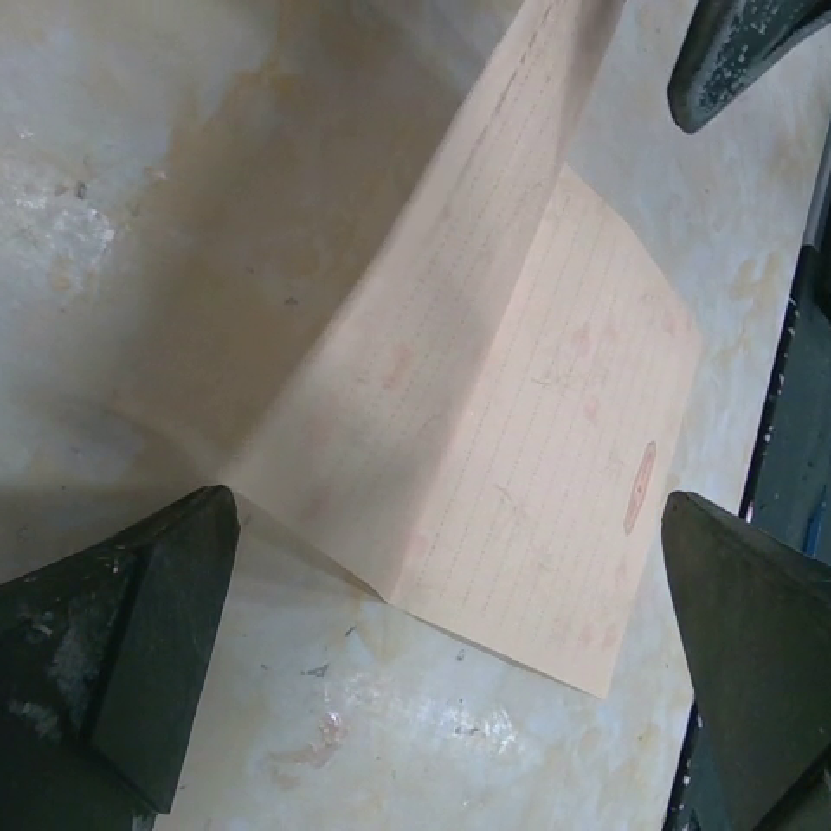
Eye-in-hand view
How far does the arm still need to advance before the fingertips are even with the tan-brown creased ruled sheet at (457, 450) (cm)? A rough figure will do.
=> ~4 centimeters
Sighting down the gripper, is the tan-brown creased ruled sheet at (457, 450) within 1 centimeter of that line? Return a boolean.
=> false
